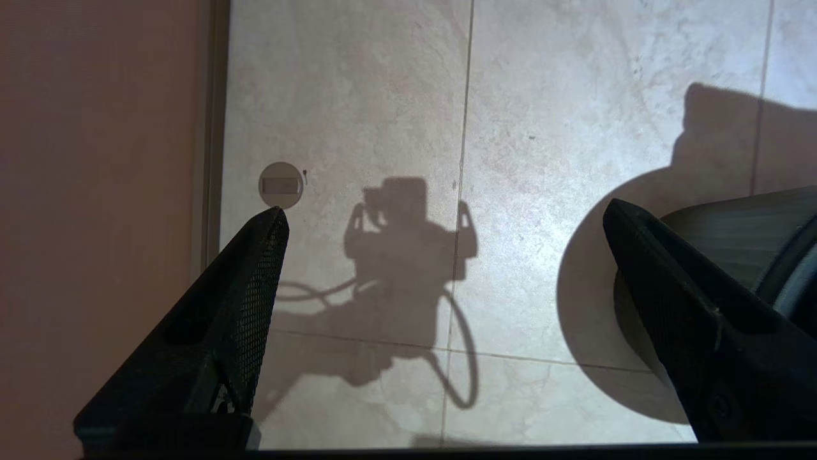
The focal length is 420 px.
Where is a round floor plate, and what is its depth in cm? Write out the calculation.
Position in the image: (281, 184)
Opposite edges: (258, 180), (304, 189)
Size in pixels = sqrt((304 - 258)^2 + (189 - 180)^2) = 47 px
True size: about 6.1 cm
Depth = focal length * true size / size in pixels = 420 * 6.1 / 47 = 54.5 cm
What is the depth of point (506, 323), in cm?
47.9
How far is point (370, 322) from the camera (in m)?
0.50
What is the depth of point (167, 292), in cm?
44.8
